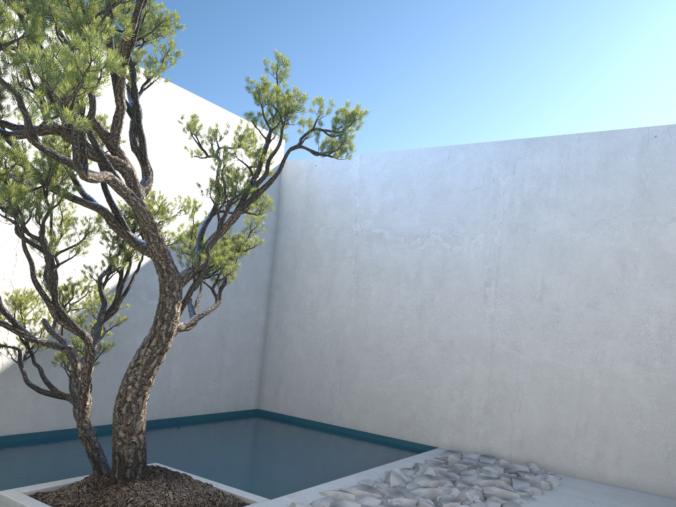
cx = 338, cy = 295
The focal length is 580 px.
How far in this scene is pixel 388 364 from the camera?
18.2 ft

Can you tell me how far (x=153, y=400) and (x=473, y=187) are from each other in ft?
11.3

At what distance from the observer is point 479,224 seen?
17.0ft

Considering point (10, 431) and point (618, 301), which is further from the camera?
point (618, 301)

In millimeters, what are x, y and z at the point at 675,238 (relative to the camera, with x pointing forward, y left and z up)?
(4333, -2506, 425)

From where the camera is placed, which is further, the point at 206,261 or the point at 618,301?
the point at 618,301

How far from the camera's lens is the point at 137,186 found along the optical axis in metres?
3.05

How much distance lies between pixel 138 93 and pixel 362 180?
2987mm

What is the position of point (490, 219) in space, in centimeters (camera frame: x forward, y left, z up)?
(513, -134, 67)

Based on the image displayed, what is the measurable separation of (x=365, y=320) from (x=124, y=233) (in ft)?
9.77

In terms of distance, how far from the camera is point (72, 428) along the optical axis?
4572mm

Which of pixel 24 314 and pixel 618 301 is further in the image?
pixel 618 301

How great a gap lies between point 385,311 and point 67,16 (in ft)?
13.1

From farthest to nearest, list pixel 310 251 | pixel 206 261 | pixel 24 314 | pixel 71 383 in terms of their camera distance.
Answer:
1. pixel 310 251
2. pixel 24 314
3. pixel 71 383
4. pixel 206 261

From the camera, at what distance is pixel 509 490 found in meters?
3.96

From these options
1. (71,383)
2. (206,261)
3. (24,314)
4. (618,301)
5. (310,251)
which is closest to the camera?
(206,261)

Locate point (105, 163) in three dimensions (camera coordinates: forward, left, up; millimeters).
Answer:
(2799, 1112, 635)

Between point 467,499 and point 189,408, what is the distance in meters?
2.96

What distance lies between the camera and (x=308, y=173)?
6297 mm

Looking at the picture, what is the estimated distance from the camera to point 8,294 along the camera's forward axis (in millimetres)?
3929

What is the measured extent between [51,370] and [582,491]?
13.1 feet

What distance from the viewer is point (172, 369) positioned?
5.37 metres

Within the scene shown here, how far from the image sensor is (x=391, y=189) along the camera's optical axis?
5.71 meters
